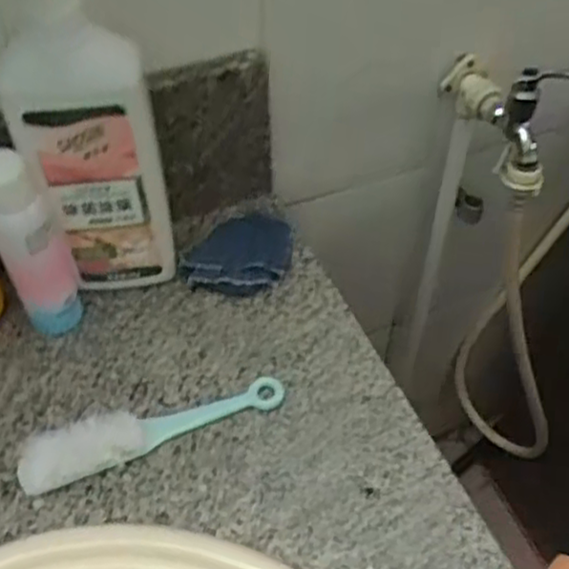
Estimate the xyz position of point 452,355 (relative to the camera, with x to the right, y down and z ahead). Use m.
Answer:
(0.280, 0.119, 1.246)

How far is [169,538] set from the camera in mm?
525

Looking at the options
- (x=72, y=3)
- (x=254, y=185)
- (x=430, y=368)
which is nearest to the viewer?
(x=72, y=3)

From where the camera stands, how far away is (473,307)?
115.3cm

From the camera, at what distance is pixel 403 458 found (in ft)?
1.89

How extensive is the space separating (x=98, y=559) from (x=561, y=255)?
79.2 cm

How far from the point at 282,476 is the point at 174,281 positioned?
207mm

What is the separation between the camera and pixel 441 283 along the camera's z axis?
111.2 cm

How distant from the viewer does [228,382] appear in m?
0.62

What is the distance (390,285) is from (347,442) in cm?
57.1

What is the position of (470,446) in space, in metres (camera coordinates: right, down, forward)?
(0.352, 0.306, 1.400)

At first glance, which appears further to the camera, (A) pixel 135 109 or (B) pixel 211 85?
(B) pixel 211 85

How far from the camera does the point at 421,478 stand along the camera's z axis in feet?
1.86

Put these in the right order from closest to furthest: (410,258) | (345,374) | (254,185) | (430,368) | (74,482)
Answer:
(74,482) → (345,374) → (254,185) → (410,258) → (430,368)

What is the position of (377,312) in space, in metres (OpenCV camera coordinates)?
(0.146, 0.044, 1.178)

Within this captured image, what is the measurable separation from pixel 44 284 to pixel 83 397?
94 millimetres

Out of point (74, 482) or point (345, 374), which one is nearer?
point (74, 482)

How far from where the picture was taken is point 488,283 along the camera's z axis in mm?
1105

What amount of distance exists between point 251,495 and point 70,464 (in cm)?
13.6

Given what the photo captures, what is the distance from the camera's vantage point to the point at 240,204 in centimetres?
71.2

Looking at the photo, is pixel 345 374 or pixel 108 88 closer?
pixel 108 88

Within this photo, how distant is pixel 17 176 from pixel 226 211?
210 millimetres

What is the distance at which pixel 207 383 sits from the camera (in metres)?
0.62
